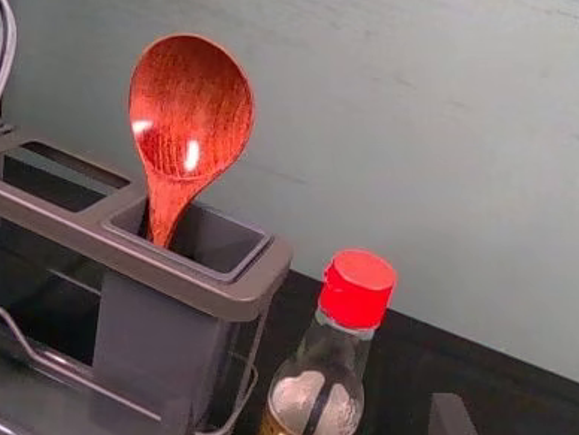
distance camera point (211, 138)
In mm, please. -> 276 millimetres.
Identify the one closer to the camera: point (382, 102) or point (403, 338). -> Point (403, 338).
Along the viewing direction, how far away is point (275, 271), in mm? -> 260 millimetres.
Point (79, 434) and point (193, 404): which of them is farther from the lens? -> Point (79, 434).
